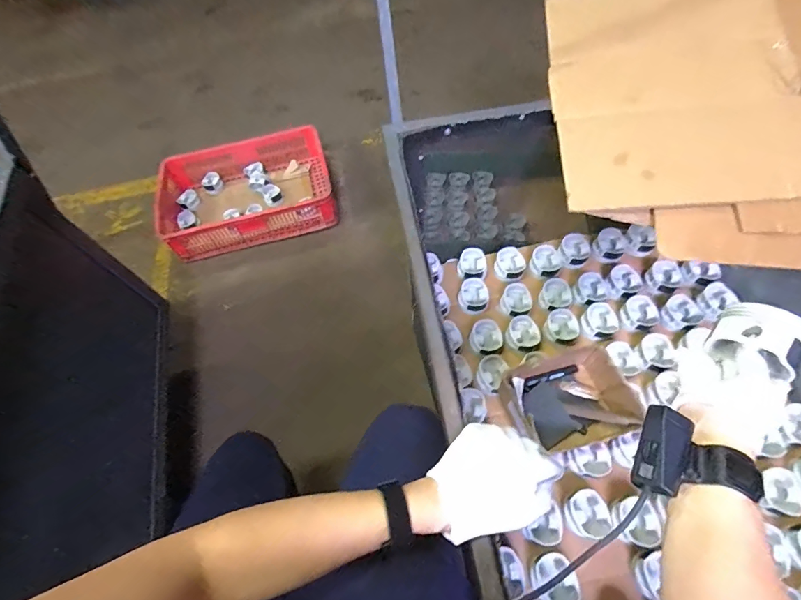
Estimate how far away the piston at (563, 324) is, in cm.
89.5
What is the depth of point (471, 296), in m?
0.929
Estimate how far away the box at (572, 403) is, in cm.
74.9
